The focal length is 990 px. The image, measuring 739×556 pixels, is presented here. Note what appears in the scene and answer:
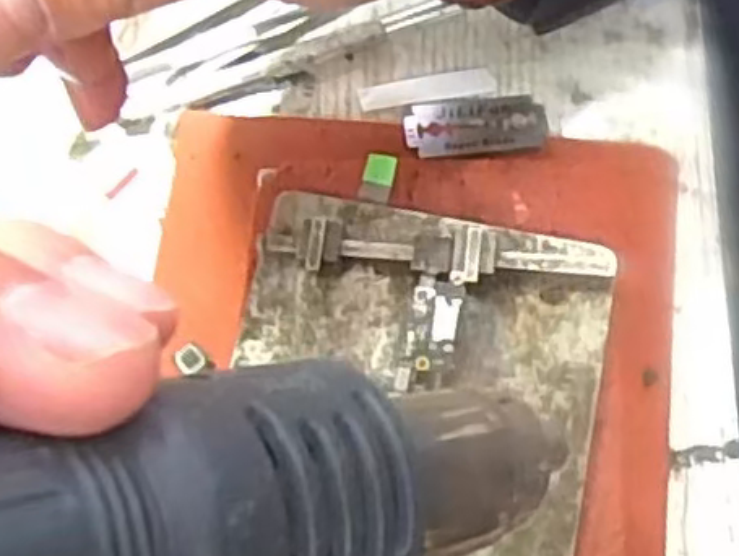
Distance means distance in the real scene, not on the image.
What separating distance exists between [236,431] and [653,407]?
0.181 meters

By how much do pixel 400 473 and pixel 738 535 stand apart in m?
0.171

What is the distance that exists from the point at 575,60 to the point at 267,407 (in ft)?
0.686

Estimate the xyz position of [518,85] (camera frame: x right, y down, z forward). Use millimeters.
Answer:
(46, -59, 299)

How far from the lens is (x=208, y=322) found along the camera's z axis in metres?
0.289

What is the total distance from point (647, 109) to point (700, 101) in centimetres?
1.7

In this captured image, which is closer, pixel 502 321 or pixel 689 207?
pixel 502 321

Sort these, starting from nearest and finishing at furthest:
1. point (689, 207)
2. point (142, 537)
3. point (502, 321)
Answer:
1. point (142, 537)
2. point (502, 321)
3. point (689, 207)

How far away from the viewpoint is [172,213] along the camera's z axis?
0.301 meters

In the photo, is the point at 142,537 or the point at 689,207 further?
the point at 689,207

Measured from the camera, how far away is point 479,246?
237 millimetres

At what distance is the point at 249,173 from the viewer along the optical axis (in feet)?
0.980

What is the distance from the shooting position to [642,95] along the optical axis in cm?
29.2

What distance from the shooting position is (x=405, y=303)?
252 mm

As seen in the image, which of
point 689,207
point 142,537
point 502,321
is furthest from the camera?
point 689,207

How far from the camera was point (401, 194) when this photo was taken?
0.858 feet

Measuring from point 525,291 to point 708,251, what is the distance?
0.070 meters

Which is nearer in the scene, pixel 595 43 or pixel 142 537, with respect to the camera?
pixel 142 537

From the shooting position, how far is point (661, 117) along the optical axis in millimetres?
290

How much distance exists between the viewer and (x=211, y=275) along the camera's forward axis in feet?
0.959

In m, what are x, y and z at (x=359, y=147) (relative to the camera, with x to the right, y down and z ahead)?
(-0.003, -0.040, 0.298)

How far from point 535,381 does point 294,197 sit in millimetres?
77

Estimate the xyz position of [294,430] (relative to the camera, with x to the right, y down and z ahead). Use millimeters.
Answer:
(-8, 17, 120)
